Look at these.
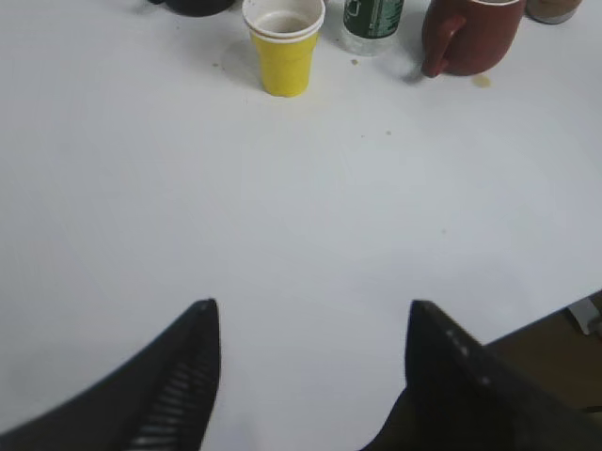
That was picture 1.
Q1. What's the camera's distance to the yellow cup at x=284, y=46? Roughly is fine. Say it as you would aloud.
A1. Three hundred ninety-nine millimetres

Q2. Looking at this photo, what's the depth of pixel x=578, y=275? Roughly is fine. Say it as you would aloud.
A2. Three hundred sixty-eight millimetres

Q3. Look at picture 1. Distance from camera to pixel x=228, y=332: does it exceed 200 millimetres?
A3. Yep

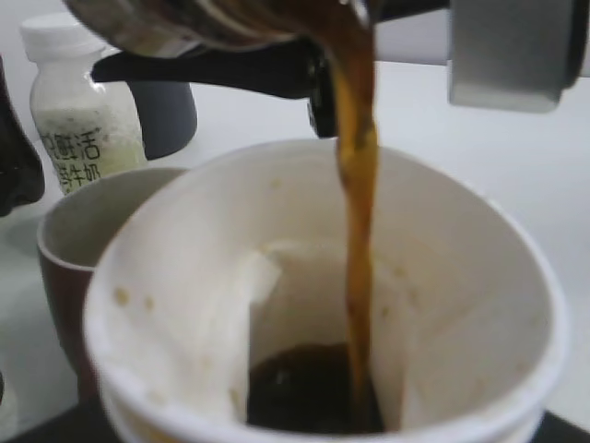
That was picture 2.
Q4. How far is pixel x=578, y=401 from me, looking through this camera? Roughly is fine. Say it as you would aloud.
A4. Two hundred three millimetres

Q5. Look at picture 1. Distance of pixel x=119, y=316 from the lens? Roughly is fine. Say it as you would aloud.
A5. Three hundred forty-three millimetres

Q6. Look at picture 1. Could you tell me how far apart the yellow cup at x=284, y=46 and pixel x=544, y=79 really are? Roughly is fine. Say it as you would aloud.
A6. Two hundred seventy-six millimetres

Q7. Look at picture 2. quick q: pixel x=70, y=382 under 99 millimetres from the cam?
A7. Nope

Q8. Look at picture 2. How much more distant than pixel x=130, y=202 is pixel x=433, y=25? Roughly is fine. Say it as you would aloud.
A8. Three hundred ninety-five millimetres

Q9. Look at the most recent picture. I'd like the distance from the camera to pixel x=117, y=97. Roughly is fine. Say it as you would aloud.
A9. Two hundred sixty-four millimetres

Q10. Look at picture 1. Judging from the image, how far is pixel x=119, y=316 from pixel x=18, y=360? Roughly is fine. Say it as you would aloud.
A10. Seventy millimetres

